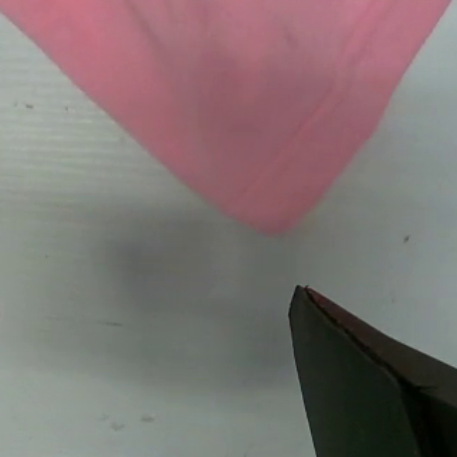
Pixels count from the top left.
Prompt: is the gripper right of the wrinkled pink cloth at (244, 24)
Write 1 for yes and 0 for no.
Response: 0

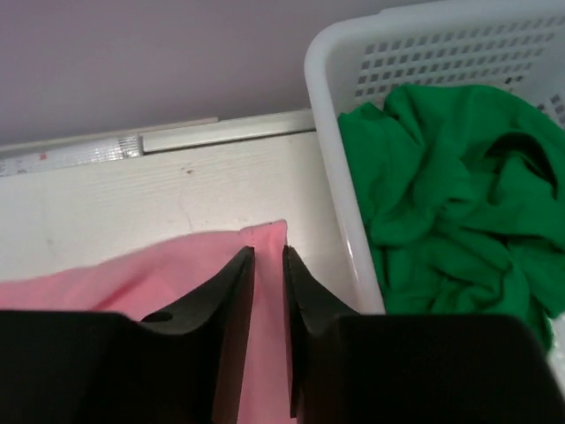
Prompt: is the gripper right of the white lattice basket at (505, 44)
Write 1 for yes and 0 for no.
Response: 0

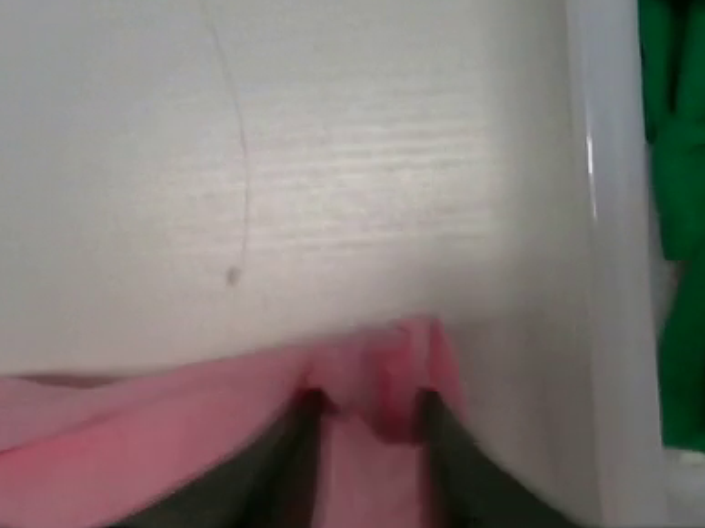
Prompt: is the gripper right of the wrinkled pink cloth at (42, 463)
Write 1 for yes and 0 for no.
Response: 1

